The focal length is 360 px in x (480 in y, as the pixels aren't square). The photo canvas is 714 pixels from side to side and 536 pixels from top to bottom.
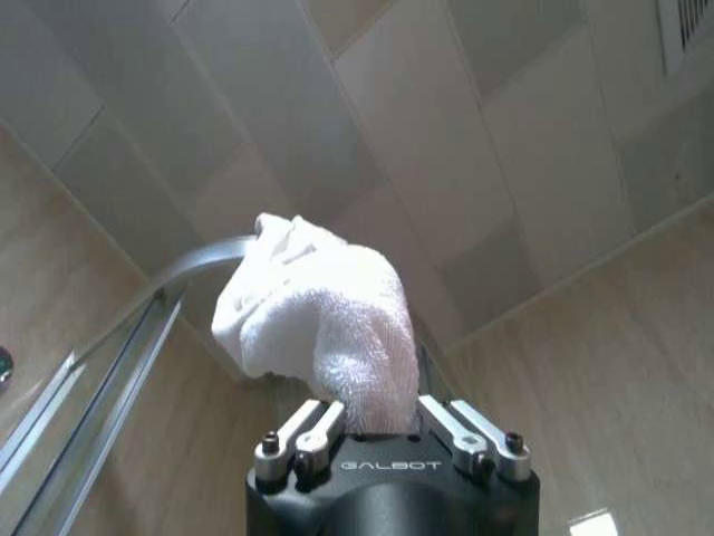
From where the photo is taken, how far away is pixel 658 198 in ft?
3.654

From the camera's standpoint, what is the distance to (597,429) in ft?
3.073

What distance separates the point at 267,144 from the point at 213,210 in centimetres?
26.1

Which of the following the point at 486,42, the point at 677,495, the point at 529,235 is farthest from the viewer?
the point at 529,235

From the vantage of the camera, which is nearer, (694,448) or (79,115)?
(694,448)

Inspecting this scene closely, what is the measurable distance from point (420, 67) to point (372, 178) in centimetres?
27.2

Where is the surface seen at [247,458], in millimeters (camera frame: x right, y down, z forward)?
(-447, 549, 1413)

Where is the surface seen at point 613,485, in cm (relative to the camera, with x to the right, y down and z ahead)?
(59.0, 37.7, 84.5)

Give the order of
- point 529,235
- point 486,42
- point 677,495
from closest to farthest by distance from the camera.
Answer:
1. point 677,495
2. point 486,42
3. point 529,235

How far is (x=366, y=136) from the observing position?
1063 mm

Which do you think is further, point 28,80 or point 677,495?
point 28,80

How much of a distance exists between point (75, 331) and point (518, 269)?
54.89 inches

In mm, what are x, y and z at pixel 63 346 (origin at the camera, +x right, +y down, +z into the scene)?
(-838, 160, 1010)

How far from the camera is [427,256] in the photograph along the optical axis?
123.3 centimetres

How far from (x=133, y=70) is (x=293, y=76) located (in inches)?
17.63

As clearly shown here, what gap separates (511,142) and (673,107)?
1.423 ft

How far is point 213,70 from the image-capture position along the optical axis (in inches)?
39.15

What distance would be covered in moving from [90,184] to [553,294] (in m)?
1.562

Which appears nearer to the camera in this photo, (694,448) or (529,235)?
(694,448)

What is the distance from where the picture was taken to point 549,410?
1.040m

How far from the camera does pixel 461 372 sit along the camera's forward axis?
1.315 m

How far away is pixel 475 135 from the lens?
1.051 m

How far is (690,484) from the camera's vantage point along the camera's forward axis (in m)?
0.770
